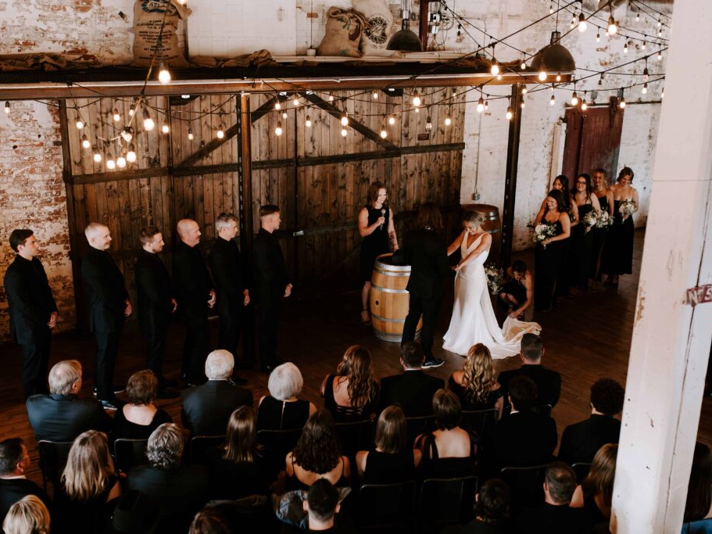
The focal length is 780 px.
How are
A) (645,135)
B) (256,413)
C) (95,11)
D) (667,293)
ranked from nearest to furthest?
(667,293), (256,413), (95,11), (645,135)

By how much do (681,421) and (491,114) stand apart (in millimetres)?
8054

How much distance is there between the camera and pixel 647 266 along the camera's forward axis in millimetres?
3947

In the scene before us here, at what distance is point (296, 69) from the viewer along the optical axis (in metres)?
8.32

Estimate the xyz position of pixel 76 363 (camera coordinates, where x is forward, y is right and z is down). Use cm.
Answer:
(525, -188, 65)

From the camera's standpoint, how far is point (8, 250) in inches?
315

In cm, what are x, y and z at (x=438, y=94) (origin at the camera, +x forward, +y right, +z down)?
(1077, 115, -238)

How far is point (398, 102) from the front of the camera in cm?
1028

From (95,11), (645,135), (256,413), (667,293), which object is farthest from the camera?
(645,135)

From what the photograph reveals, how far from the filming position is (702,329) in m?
3.97

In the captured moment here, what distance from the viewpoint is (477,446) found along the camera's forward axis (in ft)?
17.4

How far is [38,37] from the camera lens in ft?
25.3

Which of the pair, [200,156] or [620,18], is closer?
[200,156]

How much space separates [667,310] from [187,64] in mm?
6156

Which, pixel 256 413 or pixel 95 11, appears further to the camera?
pixel 95 11

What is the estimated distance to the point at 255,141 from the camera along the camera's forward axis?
9.26 meters

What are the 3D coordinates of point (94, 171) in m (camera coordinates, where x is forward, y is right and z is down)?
(8.20, -2.74, -1.00)

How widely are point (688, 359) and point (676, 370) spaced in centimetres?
10

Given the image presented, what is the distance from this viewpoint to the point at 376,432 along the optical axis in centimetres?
467

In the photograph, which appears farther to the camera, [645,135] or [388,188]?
[645,135]

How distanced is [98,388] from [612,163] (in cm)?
959

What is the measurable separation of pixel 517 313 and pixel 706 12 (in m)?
5.61

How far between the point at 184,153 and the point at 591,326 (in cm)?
516
